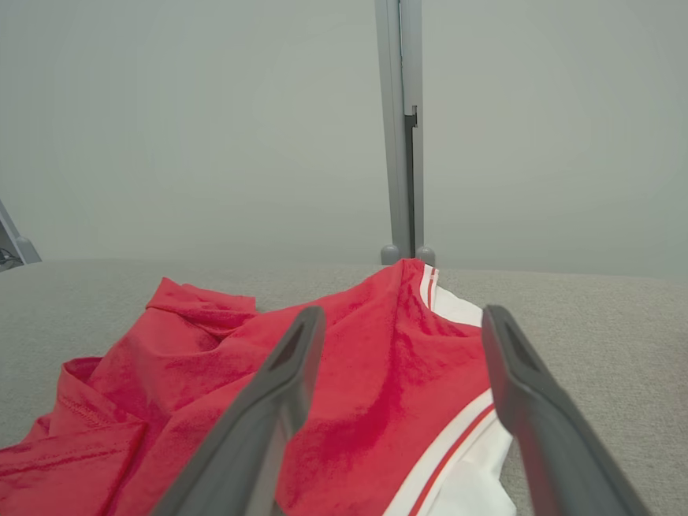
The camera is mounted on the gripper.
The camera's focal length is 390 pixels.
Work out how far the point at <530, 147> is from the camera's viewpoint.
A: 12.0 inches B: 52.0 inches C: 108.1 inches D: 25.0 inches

D

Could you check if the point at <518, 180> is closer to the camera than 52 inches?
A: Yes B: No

A

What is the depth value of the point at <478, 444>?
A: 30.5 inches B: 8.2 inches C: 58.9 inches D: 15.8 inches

B

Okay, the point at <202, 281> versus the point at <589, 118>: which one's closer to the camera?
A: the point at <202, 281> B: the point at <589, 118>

A

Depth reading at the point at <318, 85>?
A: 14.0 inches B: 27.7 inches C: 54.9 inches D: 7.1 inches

B

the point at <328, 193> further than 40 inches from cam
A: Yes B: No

B

